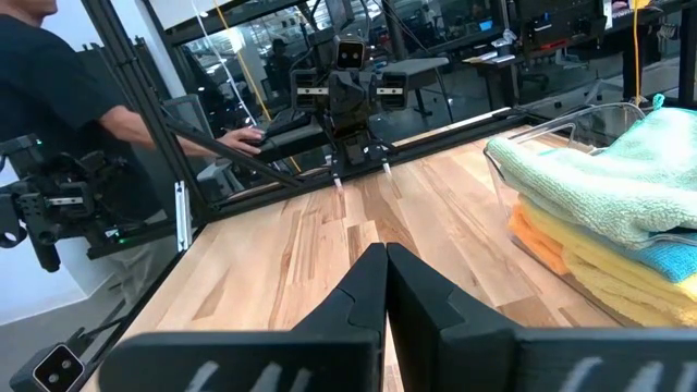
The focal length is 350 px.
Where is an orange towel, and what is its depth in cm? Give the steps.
Position in the image: (540, 244)
Opposite edges: (512, 215), (569, 270)
Size in pixels = sqrt((569 - 512)^2 + (270 - 215)^2) = 79 px
Physical size ≈ 8.3 cm
Distance = focal length * physical size / size in pixels = 350 * 8.3 / 79 = 36.8 cm
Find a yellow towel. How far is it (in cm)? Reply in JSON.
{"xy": [647, 289], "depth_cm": 24.0}
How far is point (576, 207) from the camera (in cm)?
25.8
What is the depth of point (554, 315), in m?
0.295
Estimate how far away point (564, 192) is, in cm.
26.9
